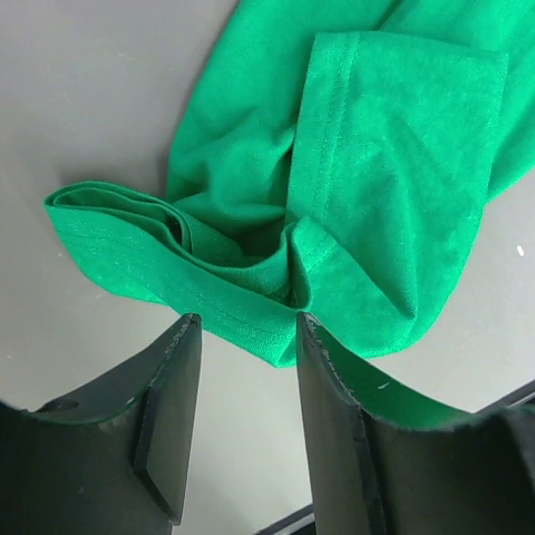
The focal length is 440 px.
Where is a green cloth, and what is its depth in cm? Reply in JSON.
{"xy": [343, 149], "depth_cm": 19.6}
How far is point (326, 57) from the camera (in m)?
0.188
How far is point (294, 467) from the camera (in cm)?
32.5
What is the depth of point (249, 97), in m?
0.201
